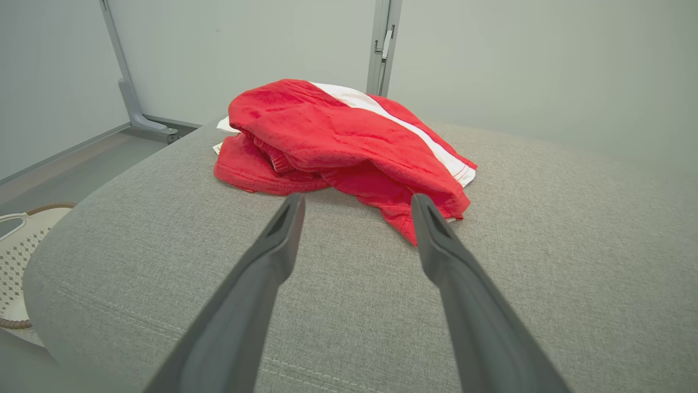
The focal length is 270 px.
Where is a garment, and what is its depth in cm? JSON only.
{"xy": [328, 137], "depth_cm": 25.8}
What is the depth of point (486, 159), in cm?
34.8
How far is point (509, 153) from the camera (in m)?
0.38
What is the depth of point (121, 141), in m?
1.01
